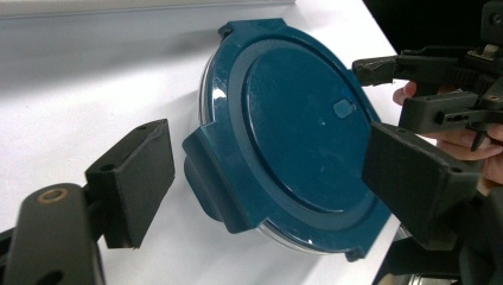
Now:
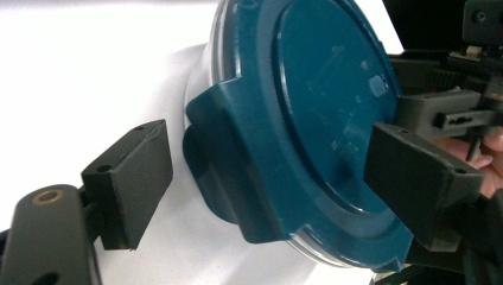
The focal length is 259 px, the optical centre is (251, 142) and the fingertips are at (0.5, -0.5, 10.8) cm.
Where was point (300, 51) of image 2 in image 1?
[267, 93]
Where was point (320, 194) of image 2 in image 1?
[286, 197]
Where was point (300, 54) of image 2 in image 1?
[267, 95]
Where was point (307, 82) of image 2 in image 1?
[271, 116]
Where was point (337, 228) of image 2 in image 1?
[300, 222]
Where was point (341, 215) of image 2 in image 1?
[305, 213]
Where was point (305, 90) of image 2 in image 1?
[269, 122]
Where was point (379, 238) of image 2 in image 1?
[345, 231]
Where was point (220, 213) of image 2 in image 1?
[212, 215]
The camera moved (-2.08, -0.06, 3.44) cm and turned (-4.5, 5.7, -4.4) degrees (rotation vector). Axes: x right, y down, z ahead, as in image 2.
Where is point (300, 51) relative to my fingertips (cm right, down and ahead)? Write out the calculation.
Match in image 1: (267, 93)
Lens distortion: small
Corrected for the turn = (267, 93) rotated by (4.5, -5.7, 4.4) degrees = (246, 72)
Parallax in x = 246 - 300 = -54 px
Pixels from centre = 246 - 251 = -5 px
Depth = (focal length · move right - pixels from centre · move ahead) / parallax = (259 · (-2.08) - (-5) · 3.44) / (-54) = (-538.72 - (-17.2)) / (-54) = -521.52 / (-54) = 9.7 cm
Right of the camera = (x - centre x) · depth / focal length = (300 - 251) · 9.7 / 259 = 1.8 cm
Down from the camera = (y - centre y) · depth / focal length = (51 - 142) · 9.7 / 259 = -3.4 cm
Offset = (right, down, depth) - fingertips = (1.8, -3.4, 9.7) - (0.5, -0.5, 10.8) = (1.3, -2.9, -1.1) cm
Between the fingers? no
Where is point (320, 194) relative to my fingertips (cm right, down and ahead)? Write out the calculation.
Match in image 1: (286, 197)
Lens distortion: small
Corrected for the turn = (286, 197) rotated by (4.5, -5.7, 4.4) degrees = (256, 177)
Parallax in x = 256 - 320 = -64 px
Pixels from centre = 256 - 251 = 5 px
Depth = (focal length · move right - pixels from centre · move ahead) / parallax = (259 · (-2.08) - 5 · 3.44) / (-64) = (-538.72 - 17.2) / (-64) = -555.92 / (-64) = 8.7 cm
Right of the camera = (x - centre x) · depth / focal length = (320 - 251) · 8.7 / 259 = 2.3 cm
Down from the camera = (y - centre y) · depth / focal length = (194 - 142) · 8.7 / 259 = 1.7 cm
Offset = (right, down, depth) - fingertips = (2.3, 1.7, 8.7) - (0.5, -0.5, 10.8) = (1.8, 2.2, -2.1) cm
Between the fingers? maybe
